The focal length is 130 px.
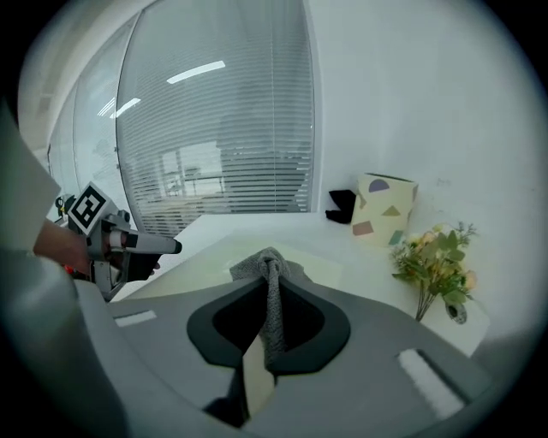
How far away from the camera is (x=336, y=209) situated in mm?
519

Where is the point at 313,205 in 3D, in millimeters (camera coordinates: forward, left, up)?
(537, -169, 43)

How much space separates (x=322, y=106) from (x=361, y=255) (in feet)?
1.677

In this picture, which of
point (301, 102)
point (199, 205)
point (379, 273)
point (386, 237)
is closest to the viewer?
point (379, 273)

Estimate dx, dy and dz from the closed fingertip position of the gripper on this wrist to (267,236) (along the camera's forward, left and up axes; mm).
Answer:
(280, 13, -10)

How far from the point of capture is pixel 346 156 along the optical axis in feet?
1.445

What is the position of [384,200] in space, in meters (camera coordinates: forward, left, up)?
(0.263, -0.275, 0.038)

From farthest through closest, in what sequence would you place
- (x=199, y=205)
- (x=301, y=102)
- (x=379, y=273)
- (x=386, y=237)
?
1. (x=199, y=205)
2. (x=301, y=102)
3. (x=386, y=237)
4. (x=379, y=273)

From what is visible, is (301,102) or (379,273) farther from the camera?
(301,102)

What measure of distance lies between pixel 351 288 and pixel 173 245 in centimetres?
31.4

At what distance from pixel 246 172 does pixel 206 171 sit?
0.182 meters

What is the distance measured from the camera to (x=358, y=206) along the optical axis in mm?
347

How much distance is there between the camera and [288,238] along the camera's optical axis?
37.4 centimetres

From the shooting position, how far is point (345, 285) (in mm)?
211

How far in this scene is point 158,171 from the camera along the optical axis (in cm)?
51.3

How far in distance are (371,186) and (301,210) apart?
32.6 centimetres

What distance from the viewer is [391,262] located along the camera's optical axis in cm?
24.3

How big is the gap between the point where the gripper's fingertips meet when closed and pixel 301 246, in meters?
0.245

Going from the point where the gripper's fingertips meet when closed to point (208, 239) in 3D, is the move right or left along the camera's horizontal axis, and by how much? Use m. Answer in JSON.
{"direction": "left", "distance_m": 0.198}

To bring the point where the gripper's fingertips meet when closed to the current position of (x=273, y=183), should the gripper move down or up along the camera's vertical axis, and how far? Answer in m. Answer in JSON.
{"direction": "up", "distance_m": 0.192}

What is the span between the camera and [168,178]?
0.530 m

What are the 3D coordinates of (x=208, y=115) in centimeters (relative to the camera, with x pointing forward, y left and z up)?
(42.3, 27.2, 41.5)

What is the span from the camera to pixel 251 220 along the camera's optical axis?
49.7 cm

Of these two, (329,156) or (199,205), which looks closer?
(329,156)

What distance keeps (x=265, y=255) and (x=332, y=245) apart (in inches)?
11.10

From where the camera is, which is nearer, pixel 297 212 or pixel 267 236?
pixel 267 236

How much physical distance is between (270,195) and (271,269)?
19.03 inches
